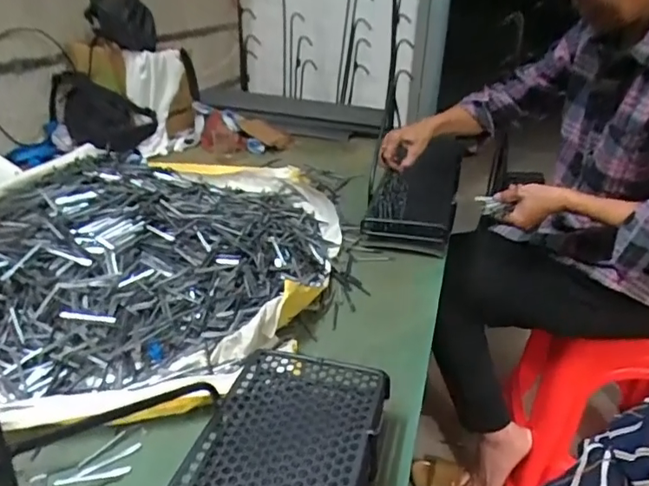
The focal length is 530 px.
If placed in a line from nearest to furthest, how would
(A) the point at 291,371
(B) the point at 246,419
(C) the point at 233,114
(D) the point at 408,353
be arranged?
(B) the point at 246,419 → (A) the point at 291,371 → (D) the point at 408,353 → (C) the point at 233,114

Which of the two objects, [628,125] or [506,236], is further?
[506,236]

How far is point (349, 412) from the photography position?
1.644ft

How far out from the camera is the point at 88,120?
4.697 ft

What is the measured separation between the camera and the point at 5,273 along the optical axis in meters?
0.73

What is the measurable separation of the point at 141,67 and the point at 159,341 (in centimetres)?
93.7

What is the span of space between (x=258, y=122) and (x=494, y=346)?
92.0 centimetres

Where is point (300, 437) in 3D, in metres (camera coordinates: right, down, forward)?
(-0.022, 0.176, 0.480)

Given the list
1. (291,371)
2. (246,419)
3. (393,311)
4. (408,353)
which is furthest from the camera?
(393,311)

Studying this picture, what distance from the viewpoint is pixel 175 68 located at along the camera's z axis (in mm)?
1405

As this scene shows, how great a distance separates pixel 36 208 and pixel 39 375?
0.30 metres

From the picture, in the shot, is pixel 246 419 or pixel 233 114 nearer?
pixel 246 419

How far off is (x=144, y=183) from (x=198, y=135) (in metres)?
0.66

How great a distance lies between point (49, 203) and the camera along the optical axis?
820mm

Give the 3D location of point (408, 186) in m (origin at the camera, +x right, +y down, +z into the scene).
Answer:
(0.157, -0.107, 0.997)

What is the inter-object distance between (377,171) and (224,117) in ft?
2.28

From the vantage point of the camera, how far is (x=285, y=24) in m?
2.36

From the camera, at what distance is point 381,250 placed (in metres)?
0.95

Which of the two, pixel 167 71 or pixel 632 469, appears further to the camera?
pixel 167 71

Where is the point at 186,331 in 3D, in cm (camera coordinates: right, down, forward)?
(-17.4, 11.3, 67.1)

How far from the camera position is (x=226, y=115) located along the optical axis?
1583mm

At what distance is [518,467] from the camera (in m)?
1.16

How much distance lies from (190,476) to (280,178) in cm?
80.4
